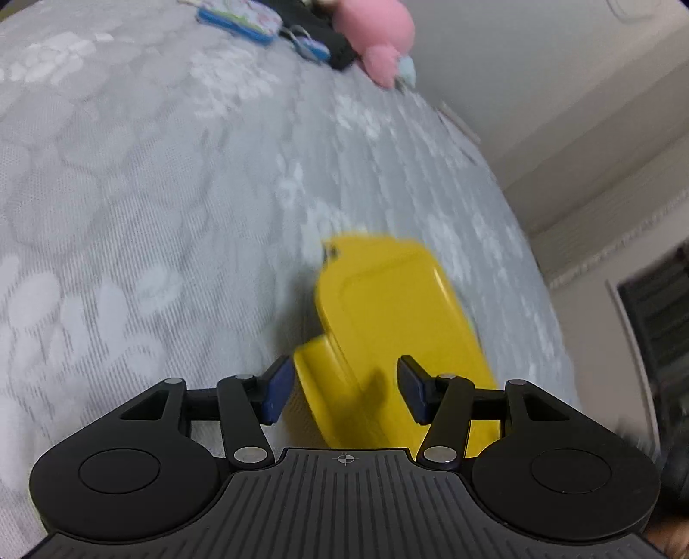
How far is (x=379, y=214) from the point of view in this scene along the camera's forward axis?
1.286 feet

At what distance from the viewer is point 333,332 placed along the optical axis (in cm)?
14.4

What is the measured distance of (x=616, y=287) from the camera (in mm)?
1303

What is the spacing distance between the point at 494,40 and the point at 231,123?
1179mm

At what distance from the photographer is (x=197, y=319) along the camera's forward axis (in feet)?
0.605

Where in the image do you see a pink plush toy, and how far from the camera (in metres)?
[379, 29], 0.645 metres

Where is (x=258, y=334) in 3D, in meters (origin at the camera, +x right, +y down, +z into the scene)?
(-0.059, 0.033, 0.210)

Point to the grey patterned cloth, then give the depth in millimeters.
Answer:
(128,192), 184 millimeters

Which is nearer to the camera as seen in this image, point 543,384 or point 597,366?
point 543,384

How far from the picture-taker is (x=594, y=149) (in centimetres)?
118.3

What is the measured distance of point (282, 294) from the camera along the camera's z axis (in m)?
0.240

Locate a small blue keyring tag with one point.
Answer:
(311, 44)

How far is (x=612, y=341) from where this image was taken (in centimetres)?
126.7

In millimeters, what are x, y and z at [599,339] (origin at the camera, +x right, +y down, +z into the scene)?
(1368, 288, 1326)

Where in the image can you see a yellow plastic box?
(387, 326)

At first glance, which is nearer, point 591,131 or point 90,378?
point 90,378

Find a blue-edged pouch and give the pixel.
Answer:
[240,18]

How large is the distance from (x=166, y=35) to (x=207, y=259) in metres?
0.359

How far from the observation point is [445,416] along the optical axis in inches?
3.08

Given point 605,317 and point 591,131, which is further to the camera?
point 605,317

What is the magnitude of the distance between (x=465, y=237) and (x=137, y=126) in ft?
1.755

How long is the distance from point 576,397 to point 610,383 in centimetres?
94.6
